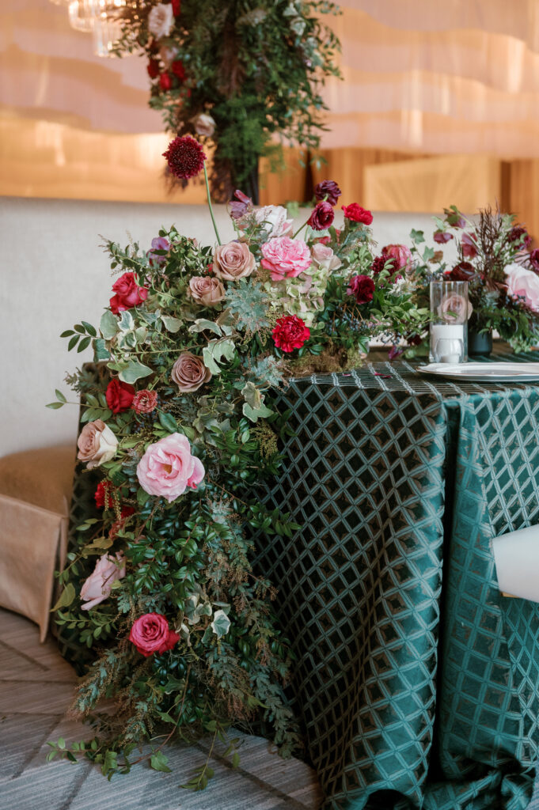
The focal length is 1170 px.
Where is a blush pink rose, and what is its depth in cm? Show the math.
Position in the image: (169, 467)
Edge pixels: (143, 490), (191, 449)
Apparent size = √((191 − 143)² + (490 − 449)²) = 63 px
Actual size ≈ 11.2 cm
Distance from the camera = focal length × actual size ÷ apparent size = 1170 × 11.2 ÷ 63 = 208.0 cm
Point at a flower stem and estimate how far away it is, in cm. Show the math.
Position in the image: (210, 206)
Edge pixels: (204, 160), (219, 244)
Apparent size = √((219 − 204)² + (244 − 160)²) = 85 px
Actual size ≈ 15.5 cm
Distance from the camera = focal length × actual size ÷ apparent size = 1170 × 15.5 ÷ 85 = 213.4 cm
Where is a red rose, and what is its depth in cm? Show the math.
Position in the image: (153, 634)
Edge pixels: (131, 628), (177, 641)
Apparent size = √((177 − 131)² + (641 − 628)²) = 48 px
Actual size ≈ 8.9 cm
Distance from the camera = focal length × actual size ÷ apparent size = 1170 × 8.9 ÷ 48 = 216.9 cm
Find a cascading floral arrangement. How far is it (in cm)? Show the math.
Position in the image: (205, 462)
Edge pixels: (127, 768), (263, 209)
Apparent size = √((263 − 127)² + (768 − 209)²) = 575 px
Actual size ≈ 110.6 cm
Distance from the camera = focal length × actual size ÷ apparent size = 1170 × 110.6 ÷ 575 = 225.0 cm
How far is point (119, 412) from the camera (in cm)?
229.6
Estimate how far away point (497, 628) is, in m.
1.992
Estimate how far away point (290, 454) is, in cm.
229.3
